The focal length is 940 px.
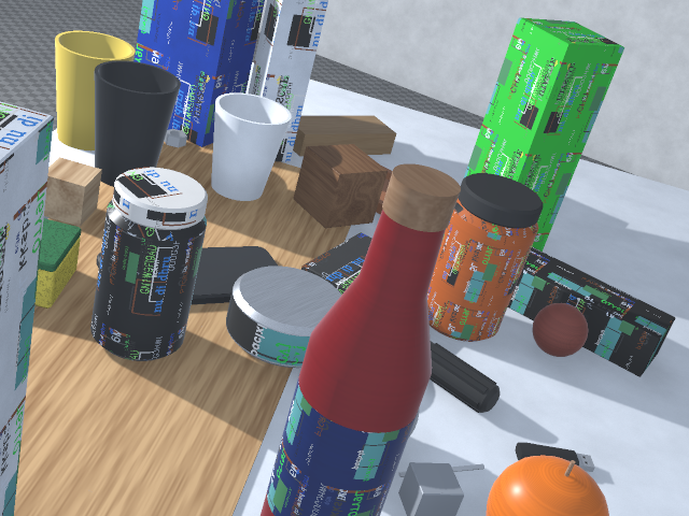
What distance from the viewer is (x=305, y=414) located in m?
0.442

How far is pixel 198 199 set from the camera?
1.896 feet

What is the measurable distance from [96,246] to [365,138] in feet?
1.234

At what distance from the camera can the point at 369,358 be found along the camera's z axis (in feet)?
1.369

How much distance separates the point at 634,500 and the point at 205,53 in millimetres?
547

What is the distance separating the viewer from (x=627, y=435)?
2.247ft

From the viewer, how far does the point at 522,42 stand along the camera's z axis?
0.808 m

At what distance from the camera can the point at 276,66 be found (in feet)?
2.897

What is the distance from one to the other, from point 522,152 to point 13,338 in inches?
21.00

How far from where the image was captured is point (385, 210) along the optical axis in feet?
1.321

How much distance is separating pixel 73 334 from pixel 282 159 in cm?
37.4

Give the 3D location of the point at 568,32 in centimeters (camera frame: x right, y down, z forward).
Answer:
(19.0, -19.1, 80.4)

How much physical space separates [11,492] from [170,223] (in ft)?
0.599

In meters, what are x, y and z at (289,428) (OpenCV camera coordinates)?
(-0.027, 0.083, 0.458)

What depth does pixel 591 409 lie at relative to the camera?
2.308ft

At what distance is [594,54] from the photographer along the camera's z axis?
0.791 metres

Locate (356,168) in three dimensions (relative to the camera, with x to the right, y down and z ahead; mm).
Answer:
(11, -80, 837)
